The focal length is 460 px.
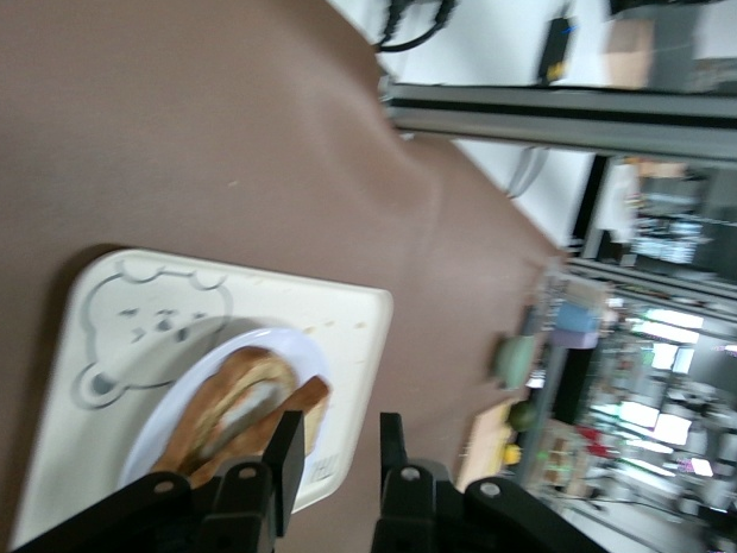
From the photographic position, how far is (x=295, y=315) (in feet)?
1.471

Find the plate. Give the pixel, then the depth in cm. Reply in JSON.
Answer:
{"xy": [290, 344], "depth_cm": 43.0}

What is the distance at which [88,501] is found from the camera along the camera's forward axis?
31.3 centimetres

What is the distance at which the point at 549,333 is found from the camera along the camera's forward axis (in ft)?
4.344

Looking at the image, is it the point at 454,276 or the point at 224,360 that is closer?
the point at 224,360

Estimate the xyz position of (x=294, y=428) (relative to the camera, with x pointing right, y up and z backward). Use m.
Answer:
(-0.024, -0.049, -0.149)

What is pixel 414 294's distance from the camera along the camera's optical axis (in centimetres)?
65.7

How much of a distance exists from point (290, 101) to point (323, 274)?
169 millimetres

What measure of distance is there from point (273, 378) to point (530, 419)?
1.066 meters

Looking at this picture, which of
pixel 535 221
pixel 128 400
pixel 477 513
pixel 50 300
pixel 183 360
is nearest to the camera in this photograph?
pixel 477 513

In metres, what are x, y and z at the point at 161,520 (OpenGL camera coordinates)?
(-0.047, -0.055, -0.103)

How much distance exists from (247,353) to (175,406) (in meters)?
0.061

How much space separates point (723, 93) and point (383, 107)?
0.952ft

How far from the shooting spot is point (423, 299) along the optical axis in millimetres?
687

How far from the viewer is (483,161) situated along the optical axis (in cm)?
75.4

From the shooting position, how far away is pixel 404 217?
22.87 inches

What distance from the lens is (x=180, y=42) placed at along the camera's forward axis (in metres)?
0.296

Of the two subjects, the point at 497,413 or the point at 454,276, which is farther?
the point at 497,413
